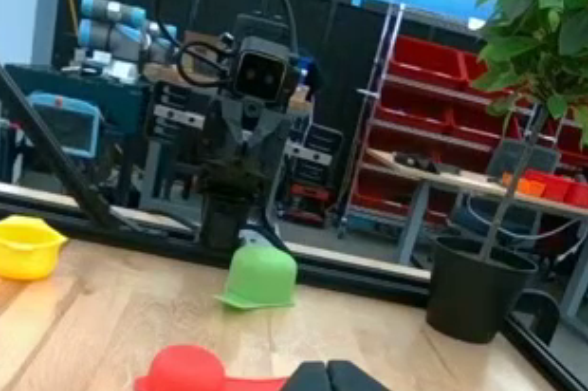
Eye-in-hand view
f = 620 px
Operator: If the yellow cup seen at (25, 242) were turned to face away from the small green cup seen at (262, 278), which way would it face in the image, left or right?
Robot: left
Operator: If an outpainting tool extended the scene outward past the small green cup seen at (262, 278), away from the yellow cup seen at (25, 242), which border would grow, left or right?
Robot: right
